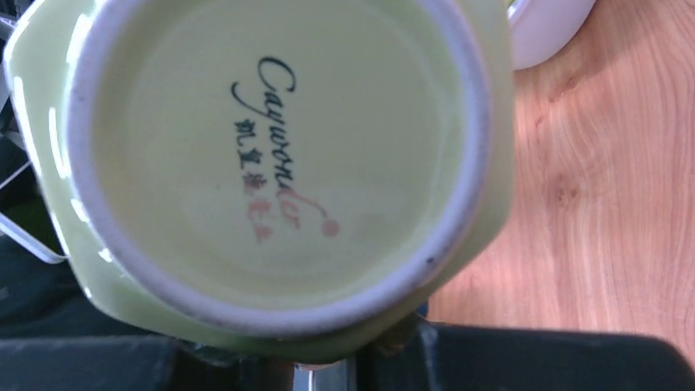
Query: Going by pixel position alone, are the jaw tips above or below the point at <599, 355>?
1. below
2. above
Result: 2. above
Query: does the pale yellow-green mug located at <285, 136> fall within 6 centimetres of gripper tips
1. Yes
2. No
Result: 2. No
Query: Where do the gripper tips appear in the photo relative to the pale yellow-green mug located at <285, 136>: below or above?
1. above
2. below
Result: 2. below
